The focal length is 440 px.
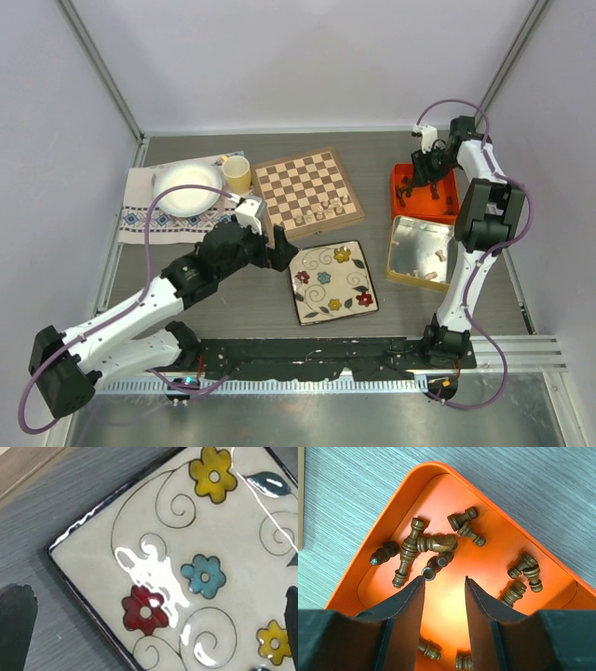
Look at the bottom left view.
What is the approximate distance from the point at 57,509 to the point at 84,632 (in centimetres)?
9.2

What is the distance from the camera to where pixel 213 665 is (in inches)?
12.93

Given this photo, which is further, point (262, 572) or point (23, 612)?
point (262, 572)

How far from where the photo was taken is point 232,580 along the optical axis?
0.35m

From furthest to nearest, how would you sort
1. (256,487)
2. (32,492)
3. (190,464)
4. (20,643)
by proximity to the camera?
(256,487)
(190,464)
(32,492)
(20,643)

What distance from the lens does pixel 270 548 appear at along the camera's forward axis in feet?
1.20

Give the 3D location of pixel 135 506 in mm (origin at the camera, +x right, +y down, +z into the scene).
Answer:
(-10, -39, 326)

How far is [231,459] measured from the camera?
36.7 cm

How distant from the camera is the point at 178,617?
1.073ft

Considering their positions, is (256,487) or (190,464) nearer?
(190,464)

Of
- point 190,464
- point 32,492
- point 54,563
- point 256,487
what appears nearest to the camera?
point 54,563

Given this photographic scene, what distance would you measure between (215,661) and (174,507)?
122mm

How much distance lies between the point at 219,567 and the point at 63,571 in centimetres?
12.5

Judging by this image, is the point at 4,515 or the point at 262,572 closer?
the point at 4,515

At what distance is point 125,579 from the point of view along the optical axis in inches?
12.49

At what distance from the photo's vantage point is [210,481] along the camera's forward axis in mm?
358

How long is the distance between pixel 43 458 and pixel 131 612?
124 mm

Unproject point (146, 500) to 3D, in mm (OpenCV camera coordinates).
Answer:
(-1, -44, 330)

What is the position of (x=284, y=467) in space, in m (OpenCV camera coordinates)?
(0.119, -0.080, 0.375)

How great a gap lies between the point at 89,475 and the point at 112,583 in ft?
0.29

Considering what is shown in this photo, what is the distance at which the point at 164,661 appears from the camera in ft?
1.02

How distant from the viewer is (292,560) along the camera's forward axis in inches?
14.60

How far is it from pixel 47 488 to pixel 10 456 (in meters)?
0.04
